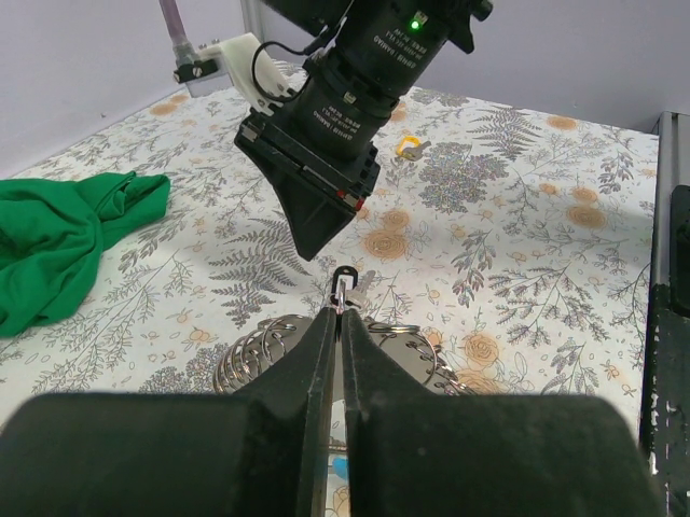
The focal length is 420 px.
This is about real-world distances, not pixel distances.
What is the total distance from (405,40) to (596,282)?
0.281 meters

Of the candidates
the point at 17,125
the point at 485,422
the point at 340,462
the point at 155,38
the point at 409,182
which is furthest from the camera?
the point at 155,38

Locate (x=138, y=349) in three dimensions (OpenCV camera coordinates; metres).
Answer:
(-0.168, 0.069, 0.334)

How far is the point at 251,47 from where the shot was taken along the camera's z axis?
10.63 inches

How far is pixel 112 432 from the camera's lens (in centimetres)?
3.2

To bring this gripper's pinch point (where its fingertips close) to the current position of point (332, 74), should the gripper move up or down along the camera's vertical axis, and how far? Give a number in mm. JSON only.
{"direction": "up", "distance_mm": 131}

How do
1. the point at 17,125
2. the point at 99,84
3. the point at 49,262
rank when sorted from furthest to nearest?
the point at 99,84, the point at 17,125, the point at 49,262

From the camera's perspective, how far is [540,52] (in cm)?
62.8

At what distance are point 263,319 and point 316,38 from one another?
217 mm

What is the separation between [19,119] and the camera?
0.531 metres

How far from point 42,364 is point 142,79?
0.512 metres

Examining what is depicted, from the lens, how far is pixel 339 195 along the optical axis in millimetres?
287

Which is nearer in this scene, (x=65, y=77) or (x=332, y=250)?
(x=332, y=250)

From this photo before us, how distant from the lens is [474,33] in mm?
651

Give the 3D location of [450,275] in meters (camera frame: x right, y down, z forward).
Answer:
(0.094, 0.010, 0.386)

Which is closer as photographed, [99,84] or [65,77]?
[65,77]

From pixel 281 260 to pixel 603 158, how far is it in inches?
16.61

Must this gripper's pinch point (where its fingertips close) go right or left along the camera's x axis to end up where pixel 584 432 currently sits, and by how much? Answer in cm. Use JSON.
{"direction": "right", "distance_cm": 2.2}

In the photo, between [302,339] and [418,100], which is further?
[418,100]

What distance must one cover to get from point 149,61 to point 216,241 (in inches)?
16.79

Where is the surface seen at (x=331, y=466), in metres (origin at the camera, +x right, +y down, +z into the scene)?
(-0.010, 0.130, 0.268)

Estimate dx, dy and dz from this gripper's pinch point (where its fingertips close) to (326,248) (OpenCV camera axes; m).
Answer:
(-0.017, -0.034, 0.265)

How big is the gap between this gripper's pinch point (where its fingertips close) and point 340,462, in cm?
16.3

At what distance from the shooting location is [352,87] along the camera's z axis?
24.8cm

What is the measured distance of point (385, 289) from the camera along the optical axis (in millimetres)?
375

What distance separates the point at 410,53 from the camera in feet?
0.767

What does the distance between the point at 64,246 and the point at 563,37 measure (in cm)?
69.0
